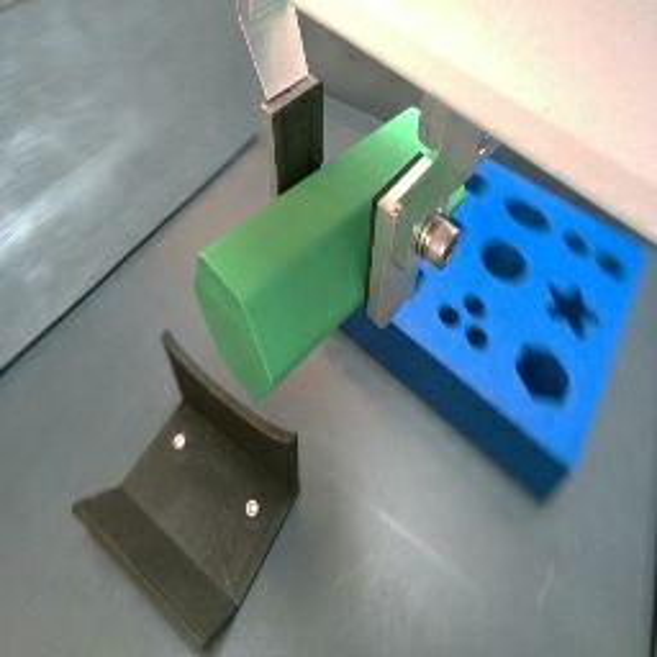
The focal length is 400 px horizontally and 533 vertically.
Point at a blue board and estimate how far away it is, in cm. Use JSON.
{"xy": [514, 342], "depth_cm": 33.5}
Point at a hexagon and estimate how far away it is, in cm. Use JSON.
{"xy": [542, 373], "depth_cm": 34.5}
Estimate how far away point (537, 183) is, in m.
0.504
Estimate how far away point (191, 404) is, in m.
0.341
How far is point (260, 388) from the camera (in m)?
0.124
